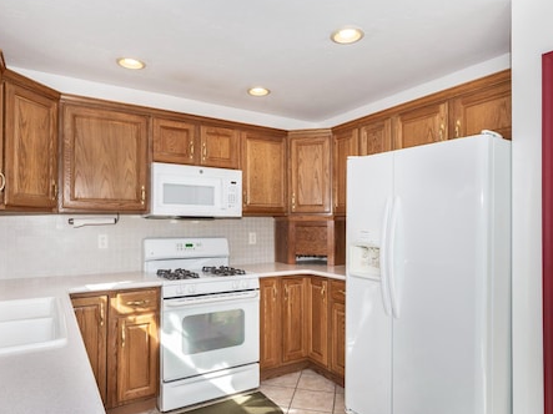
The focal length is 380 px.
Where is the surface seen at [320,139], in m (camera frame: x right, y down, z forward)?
(0.39, -0.62, 3.45)

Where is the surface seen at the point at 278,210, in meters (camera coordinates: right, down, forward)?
(0.02, 0.03, 3.46)

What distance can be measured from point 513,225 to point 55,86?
3.04 metres

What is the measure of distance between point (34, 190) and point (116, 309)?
0.92 meters

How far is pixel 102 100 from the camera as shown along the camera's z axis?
2.66m

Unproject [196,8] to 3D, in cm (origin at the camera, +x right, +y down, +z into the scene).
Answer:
(-39, -97, 185)

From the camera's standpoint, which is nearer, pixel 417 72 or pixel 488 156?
pixel 488 156

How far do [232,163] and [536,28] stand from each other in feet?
7.10

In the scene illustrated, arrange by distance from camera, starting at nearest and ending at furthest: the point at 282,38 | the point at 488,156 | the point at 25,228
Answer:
the point at 488,156
the point at 282,38
the point at 25,228

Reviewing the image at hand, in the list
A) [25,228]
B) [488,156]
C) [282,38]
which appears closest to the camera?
[488,156]

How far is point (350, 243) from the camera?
98.0 inches

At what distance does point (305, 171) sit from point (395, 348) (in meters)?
1.79

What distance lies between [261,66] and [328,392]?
244cm

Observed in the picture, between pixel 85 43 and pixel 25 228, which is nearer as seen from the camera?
pixel 85 43

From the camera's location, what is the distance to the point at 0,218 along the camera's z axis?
2558 millimetres

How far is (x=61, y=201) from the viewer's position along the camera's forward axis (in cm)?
252

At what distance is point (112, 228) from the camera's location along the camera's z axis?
297 centimetres

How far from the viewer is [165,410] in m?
2.49

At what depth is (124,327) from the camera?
7.97 feet

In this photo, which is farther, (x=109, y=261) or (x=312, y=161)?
(x=312, y=161)

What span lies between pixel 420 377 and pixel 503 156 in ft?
3.97

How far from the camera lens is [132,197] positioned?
2.76 metres

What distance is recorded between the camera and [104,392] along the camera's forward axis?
2369mm
